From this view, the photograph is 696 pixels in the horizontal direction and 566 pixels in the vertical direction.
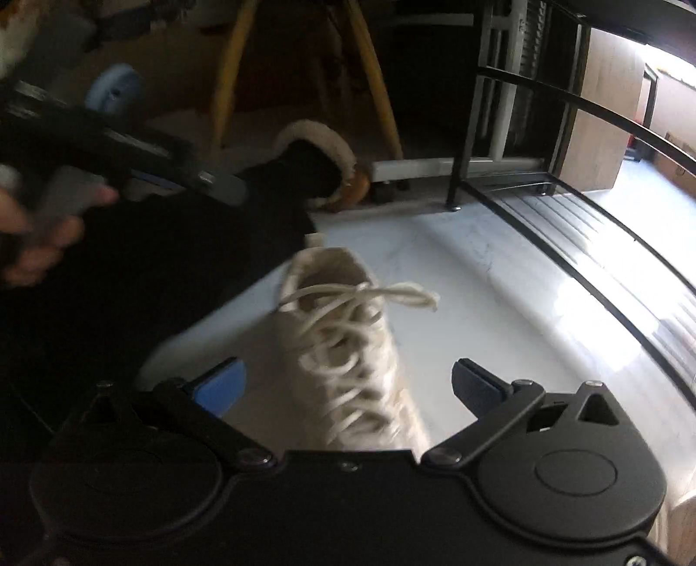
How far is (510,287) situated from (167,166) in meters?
0.407

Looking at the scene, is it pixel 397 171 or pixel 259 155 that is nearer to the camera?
pixel 397 171

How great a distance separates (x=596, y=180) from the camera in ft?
2.342

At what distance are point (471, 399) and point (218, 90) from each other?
1.736 feet

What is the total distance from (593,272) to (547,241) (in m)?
0.104

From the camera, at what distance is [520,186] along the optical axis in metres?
0.572

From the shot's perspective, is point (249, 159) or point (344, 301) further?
point (249, 159)

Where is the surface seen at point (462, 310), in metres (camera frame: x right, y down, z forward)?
(0.134, 0.035, 0.364)

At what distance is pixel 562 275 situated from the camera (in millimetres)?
420

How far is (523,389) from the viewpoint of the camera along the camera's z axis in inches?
3.13

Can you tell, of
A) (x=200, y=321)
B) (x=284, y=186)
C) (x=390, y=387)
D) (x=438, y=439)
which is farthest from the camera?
(x=284, y=186)

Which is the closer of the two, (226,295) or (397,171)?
(226,295)

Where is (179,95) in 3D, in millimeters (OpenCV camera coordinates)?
(-716, -782, 1067)

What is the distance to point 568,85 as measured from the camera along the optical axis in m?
0.456

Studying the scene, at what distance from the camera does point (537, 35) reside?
41.3 centimetres

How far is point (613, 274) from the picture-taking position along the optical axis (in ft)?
1.409

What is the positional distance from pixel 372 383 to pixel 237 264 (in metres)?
0.209

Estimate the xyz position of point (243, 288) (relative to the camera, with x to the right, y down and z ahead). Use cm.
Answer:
(-11.7, 0.9, 35.2)

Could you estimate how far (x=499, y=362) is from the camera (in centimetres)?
31.0

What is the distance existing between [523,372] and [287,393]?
0.799ft

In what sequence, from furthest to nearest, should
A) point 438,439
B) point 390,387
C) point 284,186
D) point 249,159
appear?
point 249,159 > point 284,186 > point 438,439 > point 390,387

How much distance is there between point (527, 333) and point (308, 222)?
1.050ft

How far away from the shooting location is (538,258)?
0.447 metres
